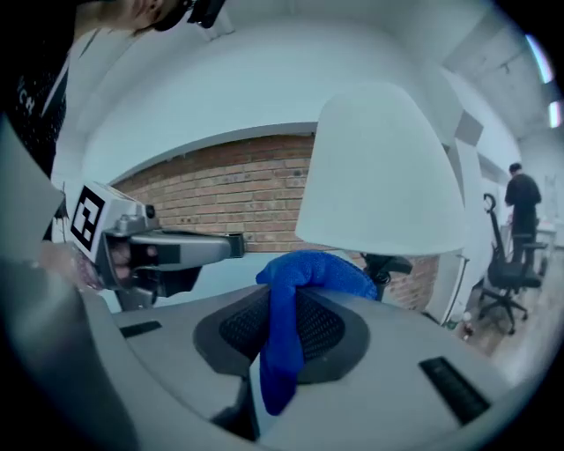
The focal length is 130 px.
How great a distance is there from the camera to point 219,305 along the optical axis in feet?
0.212

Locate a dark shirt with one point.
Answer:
(34,96)

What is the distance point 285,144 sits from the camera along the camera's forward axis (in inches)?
28.31

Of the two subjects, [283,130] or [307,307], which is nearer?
[307,307]

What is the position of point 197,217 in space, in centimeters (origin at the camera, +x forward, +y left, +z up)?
(79.7, 56.3, 3.0)

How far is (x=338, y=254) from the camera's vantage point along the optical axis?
26.63 inches

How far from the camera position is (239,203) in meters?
0.767

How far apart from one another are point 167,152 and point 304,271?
1.100m

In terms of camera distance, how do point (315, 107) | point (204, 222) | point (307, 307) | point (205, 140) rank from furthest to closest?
point (204, 222) > point (205, 140) > point (315, 107) > point (307, 307)

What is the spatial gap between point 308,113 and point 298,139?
6.60 inches

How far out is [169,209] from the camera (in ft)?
2.685

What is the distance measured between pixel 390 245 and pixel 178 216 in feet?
3.622

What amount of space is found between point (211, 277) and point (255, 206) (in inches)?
17.27

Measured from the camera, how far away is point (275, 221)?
75.5 cm

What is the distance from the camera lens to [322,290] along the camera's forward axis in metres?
0.091

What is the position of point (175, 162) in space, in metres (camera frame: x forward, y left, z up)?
(0.792, 0.801, 0.443)

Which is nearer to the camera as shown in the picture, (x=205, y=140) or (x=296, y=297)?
(x=296, y=297)

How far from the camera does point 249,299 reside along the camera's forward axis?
7.6 cm
